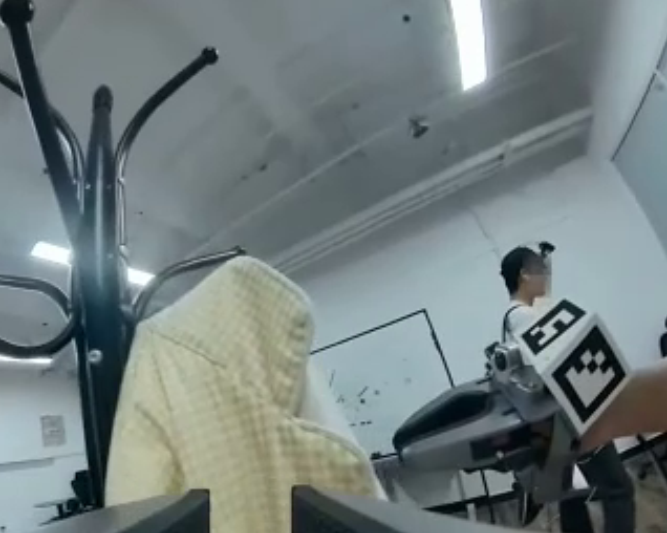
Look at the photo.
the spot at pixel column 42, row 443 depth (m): 3.16
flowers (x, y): not in the image
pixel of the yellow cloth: column 223, row 435
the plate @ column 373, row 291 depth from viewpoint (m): can't see any plate
